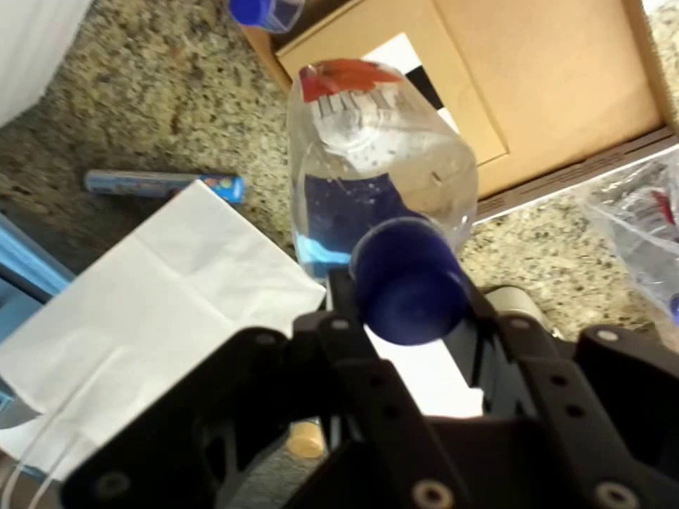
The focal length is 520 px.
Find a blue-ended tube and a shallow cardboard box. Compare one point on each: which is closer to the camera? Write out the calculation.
Blue-ended tube: at (155, 185), depth ≈ 70.2 cm
Shallow cardboard box: at (566, 78), depth ≈ 53.5 cm
Comparison: 53.5 < 70.2
Closer to the camera: shallow cardboard box
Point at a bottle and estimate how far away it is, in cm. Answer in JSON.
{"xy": [382, 155], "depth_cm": 18.7}
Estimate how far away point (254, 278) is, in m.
0.640
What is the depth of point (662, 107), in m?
0.523
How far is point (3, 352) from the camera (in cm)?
42.4
